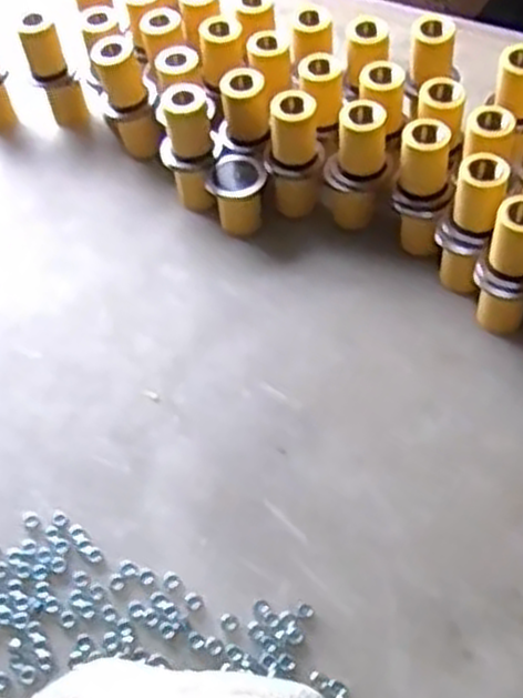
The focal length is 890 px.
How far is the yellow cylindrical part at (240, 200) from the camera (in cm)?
45.6
